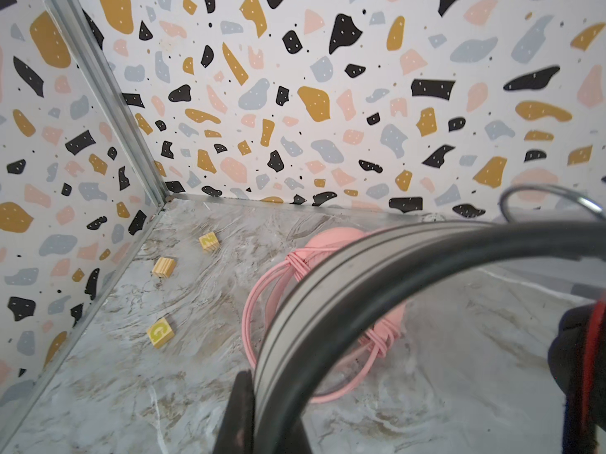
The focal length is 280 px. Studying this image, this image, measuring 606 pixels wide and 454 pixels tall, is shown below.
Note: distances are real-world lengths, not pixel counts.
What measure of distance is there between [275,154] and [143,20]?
27.8 cm

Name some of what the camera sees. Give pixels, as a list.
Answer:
- pink headset [333,240]

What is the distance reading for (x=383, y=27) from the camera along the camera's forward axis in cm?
37.1

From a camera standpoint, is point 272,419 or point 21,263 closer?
point 272,419

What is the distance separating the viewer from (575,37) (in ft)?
1.174

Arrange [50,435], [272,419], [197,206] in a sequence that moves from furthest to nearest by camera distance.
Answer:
[197,206] > [50,435] > [272,419]

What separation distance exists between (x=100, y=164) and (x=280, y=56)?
372mm

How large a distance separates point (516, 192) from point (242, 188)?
0.479m

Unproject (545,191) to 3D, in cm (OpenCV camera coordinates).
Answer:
(36.7, -5.1, 48.6)

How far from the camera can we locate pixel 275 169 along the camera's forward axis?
543 mm

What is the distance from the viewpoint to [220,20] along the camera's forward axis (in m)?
0.383

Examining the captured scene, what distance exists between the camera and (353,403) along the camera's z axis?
333 mm

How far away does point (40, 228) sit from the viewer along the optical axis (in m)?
0.382

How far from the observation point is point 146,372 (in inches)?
13.96

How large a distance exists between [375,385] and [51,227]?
0.524 m

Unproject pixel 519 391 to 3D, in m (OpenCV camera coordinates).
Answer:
(0.237, 0.172, 0.343)

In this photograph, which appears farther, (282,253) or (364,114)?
(282,253)

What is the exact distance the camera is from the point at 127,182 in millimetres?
542
